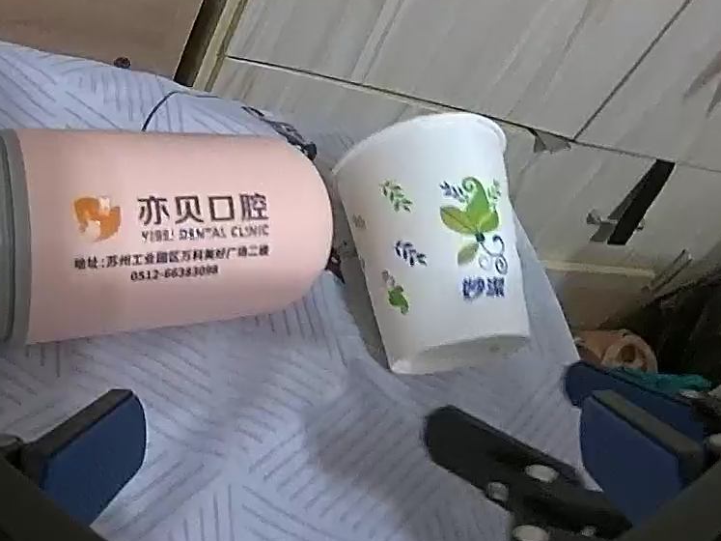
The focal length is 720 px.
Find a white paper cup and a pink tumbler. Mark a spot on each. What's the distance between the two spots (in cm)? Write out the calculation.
White paper cup: pixel (425, 189), depth ≈ 24.5 cm
Pink tumbler: pixel (87, 233), depth ≈ 17.6 cm
Offset across the image ≈ 9.3 cm
Depth offset = 24.5 − 17.6 = 6.9 cm
Straight-line distance = √(offset across the image² + depth offset²) = √(9.3² + 6.9²) = 11.6 cm
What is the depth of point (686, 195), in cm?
89.6
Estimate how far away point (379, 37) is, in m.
0.571
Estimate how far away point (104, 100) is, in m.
0.259
